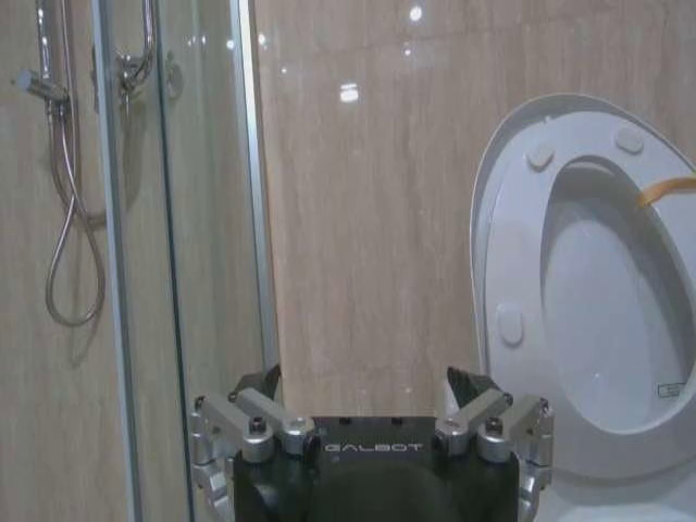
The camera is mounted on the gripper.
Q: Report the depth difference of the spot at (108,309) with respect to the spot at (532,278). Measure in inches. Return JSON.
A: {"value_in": 16.2}
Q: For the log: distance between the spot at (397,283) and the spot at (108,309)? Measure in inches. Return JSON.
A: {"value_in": 29.3}
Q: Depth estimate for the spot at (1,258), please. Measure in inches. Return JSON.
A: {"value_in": 37.1}
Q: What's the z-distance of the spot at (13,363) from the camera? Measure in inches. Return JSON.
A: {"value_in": 36.5}
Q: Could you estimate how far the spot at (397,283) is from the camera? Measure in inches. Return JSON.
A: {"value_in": 33.5}
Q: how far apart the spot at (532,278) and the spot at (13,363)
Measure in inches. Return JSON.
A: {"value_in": 48.8}
